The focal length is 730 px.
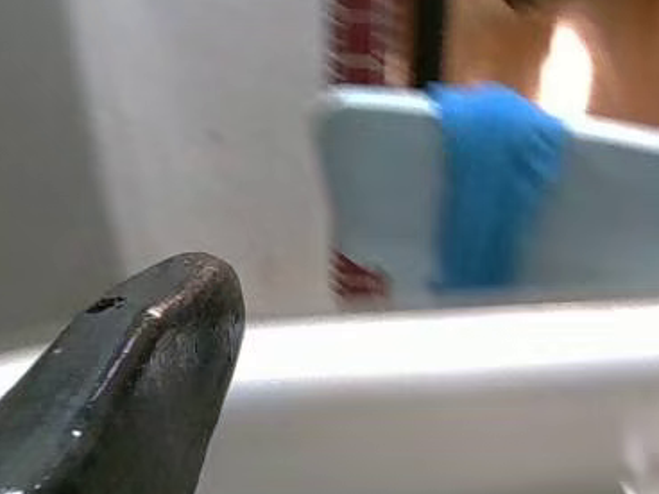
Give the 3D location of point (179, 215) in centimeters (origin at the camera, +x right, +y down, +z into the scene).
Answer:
(-19.6, -4.2, 99.2)

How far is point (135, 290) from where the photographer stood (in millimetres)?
87

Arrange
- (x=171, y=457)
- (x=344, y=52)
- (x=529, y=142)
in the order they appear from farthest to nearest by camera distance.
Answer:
(x=344, y=52)
(x=529, y=142)
(x=171, y=457)

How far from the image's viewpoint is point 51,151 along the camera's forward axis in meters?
0.881

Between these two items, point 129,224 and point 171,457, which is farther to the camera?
point 129,224

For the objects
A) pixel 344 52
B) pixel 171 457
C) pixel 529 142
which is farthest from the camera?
pixel 344 52

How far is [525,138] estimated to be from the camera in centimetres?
53.6

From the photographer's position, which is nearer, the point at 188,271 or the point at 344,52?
the point at 188,271

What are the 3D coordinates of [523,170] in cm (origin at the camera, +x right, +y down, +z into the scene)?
(15.0, -5.9, 54.7)

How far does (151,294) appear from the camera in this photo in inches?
3.35

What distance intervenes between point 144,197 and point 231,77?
0.723 feet

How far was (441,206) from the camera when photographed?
0.630 metres

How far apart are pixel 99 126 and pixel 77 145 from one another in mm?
39

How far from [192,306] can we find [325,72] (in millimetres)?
785

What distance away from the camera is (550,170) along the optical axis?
0.543 metres

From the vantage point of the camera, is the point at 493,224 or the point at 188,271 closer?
the point at 188,271

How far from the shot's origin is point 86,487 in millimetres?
64

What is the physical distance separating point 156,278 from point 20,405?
0.028 metres

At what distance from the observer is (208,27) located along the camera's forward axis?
0.856 metres

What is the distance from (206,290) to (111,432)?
0.091 feet

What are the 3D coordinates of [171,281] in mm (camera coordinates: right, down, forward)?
(-19, 4, 90)

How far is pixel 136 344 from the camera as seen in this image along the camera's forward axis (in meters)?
0.075

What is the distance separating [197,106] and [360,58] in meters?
0.217
